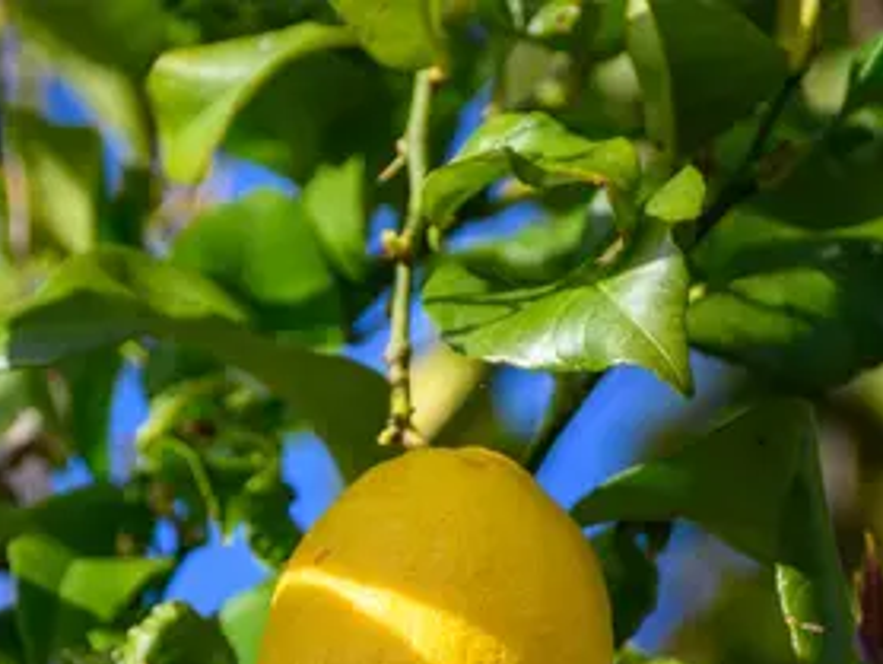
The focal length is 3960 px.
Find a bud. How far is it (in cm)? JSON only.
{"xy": [875, 617], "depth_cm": 74.6}
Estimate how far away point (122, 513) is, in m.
0.882
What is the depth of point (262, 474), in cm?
85.7
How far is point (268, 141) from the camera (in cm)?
91.7
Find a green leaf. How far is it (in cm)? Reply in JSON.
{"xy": [195, 322], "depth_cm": 79.8}
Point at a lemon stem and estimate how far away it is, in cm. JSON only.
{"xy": [408, 258], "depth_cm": 82.8}
